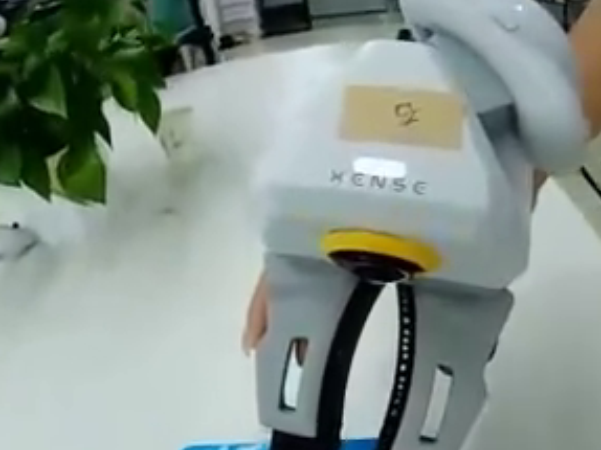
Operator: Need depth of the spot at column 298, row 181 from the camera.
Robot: 90mm
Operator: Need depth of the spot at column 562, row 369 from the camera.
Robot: 255mm
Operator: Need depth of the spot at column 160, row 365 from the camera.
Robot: 327mm
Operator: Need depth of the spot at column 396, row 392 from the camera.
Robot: 138mm
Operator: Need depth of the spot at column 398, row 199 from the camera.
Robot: 84mm
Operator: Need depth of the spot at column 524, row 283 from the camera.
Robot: 335mm
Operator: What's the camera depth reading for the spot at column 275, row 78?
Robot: 1143mm
